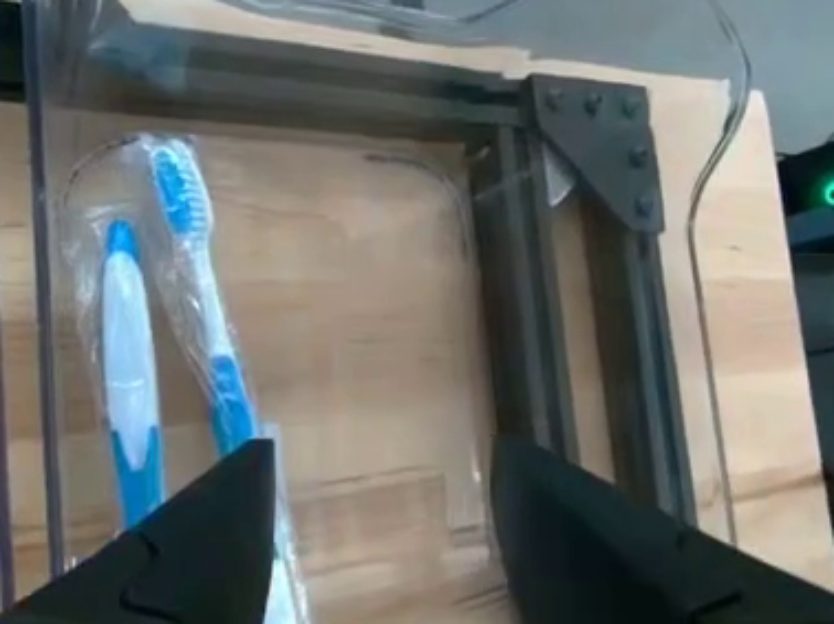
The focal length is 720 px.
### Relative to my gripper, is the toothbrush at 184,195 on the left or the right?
Should be left.

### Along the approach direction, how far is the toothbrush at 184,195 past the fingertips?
11.4 cm in the pointing direction.

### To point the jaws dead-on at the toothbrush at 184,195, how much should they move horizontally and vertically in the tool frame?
You'd move 5.3 cm to the left and 2.2 cm up.

